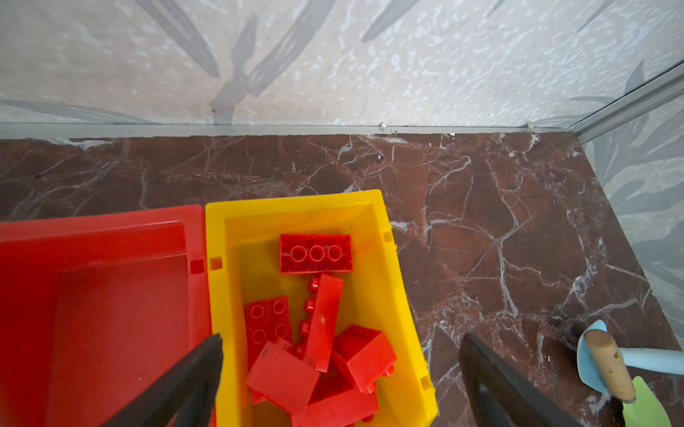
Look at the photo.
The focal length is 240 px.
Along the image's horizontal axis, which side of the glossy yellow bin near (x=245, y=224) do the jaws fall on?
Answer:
right
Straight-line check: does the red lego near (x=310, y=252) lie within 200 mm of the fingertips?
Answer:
yes
